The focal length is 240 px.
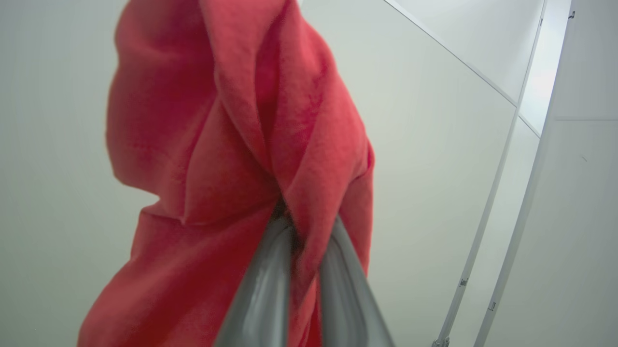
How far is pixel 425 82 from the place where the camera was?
72.2cm

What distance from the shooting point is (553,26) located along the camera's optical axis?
2.886 feet

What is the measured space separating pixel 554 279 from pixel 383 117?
0.774 metres

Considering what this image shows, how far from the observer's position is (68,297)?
0.435 m

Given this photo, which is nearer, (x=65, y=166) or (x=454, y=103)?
(x=65, y=166)

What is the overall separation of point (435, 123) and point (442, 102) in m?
0.073

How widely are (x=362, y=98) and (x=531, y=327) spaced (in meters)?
0.927

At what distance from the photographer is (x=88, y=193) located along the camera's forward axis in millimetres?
429

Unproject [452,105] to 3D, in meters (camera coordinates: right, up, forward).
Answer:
(0.494, 0.224, 0.788)

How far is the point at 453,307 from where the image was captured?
3.133 ft

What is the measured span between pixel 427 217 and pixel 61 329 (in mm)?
1005

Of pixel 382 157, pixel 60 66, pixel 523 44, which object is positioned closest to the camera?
pixel 60 66

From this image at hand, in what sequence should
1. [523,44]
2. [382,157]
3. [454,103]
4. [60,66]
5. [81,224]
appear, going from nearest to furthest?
[60,66], [81,224], [382,157], [454,103], [523,44]

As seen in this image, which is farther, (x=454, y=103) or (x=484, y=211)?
(x=484, y=211)

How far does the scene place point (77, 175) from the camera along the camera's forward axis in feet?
1.371

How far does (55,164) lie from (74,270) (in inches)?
8.15

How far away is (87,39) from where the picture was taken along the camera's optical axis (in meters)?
0.395

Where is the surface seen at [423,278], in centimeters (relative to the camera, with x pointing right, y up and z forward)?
(44.0, -40.2, 87.7)

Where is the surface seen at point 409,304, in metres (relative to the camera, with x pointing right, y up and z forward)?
(0.386, -0.500, 0.871)

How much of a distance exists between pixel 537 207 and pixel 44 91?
136.1 cm

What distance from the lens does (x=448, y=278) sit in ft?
3.124

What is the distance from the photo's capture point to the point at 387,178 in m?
0.719

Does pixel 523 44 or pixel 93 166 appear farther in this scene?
pixel 523 44
